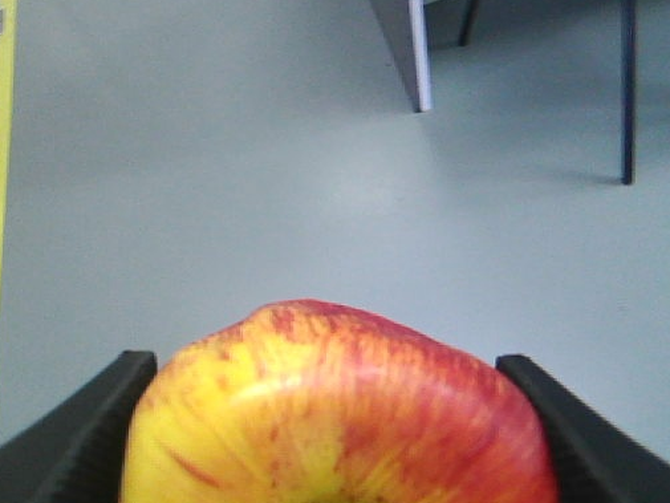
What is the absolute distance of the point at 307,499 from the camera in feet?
0.315

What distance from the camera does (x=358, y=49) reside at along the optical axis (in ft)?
5.181

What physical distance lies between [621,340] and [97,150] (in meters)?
1.206

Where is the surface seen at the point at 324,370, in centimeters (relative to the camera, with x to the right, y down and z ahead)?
(-0.2, 1.7, 9.4)

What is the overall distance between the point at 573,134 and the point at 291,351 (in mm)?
1378

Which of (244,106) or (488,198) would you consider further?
(244,106)

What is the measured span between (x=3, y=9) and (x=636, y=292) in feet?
6.022

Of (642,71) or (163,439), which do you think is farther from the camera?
(642,71)

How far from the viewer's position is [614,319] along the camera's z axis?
1.147m

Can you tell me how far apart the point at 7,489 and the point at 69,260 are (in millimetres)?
1446

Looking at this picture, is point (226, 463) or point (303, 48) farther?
point (303, 48)

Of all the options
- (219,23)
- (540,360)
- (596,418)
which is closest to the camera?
(596,418)

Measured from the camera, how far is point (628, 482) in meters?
0.086

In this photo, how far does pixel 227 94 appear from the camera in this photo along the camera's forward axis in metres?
1.582

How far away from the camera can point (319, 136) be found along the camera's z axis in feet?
4.847

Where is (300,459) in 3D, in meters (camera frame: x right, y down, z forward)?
(-0.005, 0.030, 0.094)

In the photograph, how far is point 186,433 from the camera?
8.3cm

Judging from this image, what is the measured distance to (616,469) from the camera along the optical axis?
0.089 m

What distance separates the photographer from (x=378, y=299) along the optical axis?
1261mm

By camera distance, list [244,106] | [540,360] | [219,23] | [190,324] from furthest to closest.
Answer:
[219,23], [244,106], [190,324], [540,360]

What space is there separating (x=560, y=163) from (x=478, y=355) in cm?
44.2

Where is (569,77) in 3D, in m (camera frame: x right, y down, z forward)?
(0.511, -0.380, 1.432)

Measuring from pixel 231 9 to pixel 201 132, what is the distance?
0.405m
